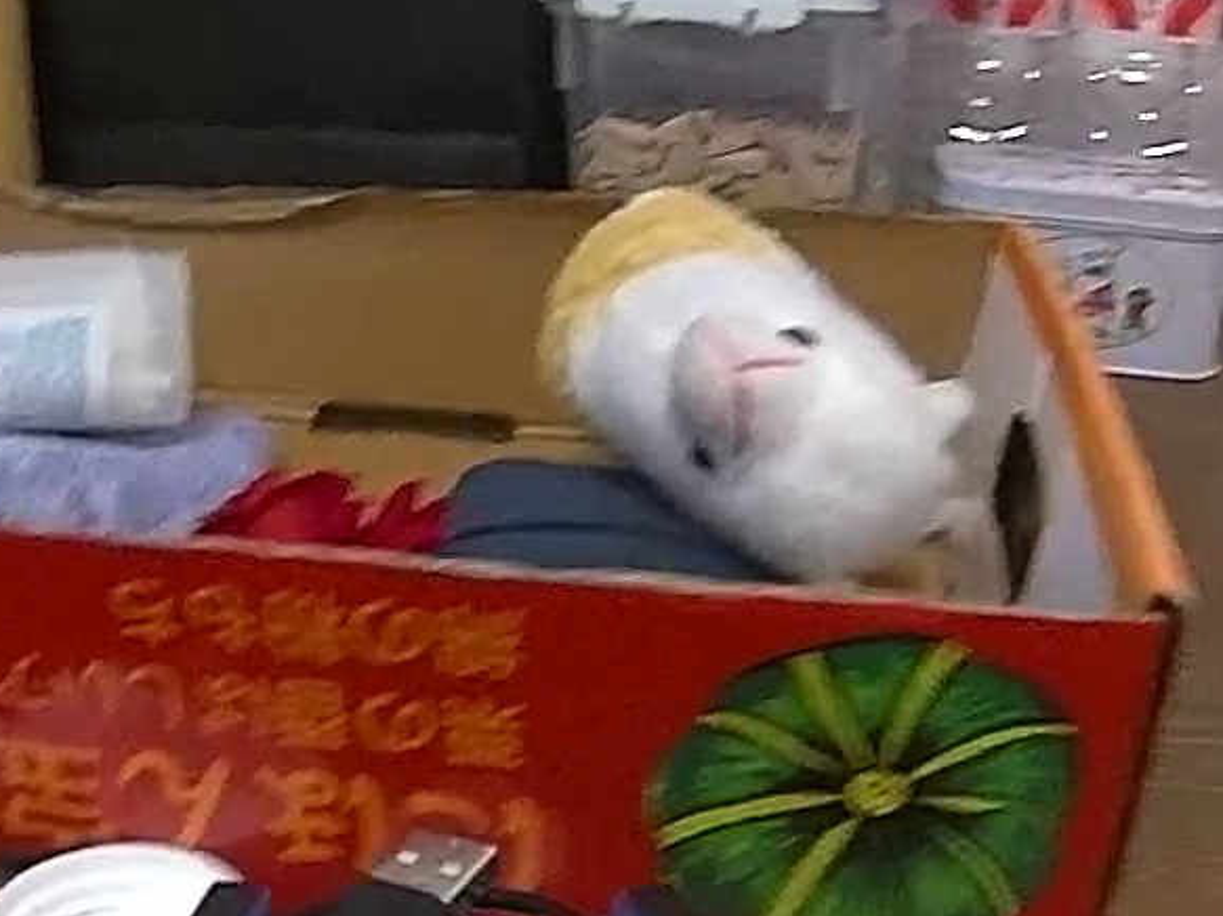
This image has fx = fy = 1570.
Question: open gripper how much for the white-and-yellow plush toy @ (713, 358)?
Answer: around 4.9 centimetres

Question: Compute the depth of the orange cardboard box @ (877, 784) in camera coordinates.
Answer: around 20.6 centimetres

